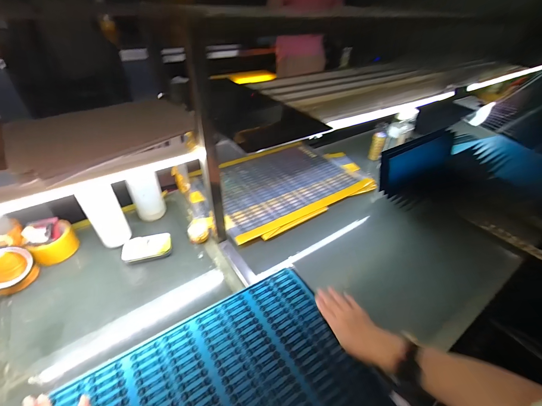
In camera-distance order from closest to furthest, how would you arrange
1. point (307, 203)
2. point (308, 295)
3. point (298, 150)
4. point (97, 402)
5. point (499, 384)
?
point (499, 384)
point (97, 402)
point (308, 295)
point (307, 203)
point (298, 150)

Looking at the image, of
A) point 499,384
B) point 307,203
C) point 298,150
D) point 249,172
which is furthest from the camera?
point 298,150

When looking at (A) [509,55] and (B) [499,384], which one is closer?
(B) [499,384]

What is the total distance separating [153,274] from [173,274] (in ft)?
0.16

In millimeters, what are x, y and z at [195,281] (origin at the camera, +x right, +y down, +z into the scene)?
(-181, 190, 621)

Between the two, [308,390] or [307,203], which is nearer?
[308,390]

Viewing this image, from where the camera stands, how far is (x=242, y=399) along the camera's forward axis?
0.44m

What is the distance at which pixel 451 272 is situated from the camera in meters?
0.86

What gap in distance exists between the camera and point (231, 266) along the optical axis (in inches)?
25.68

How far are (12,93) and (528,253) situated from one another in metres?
2.00

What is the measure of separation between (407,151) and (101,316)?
0.88 metres

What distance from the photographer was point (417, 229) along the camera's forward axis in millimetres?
910

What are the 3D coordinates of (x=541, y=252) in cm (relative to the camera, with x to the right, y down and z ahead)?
(82.0, 15.1, 78.3)

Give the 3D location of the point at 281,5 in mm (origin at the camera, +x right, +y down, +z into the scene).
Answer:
(50, -962, 1258)

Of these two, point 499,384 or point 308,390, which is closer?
point 499,384

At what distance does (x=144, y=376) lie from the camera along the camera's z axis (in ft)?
1.50

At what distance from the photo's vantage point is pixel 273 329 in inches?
21.07

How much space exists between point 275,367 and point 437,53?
1.20 meters

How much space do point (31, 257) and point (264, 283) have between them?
52.1 cm

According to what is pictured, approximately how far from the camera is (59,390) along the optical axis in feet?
1.43

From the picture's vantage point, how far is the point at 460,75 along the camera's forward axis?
35.10 inches

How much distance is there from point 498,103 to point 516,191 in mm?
481

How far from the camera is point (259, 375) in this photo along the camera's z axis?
18.50 inches
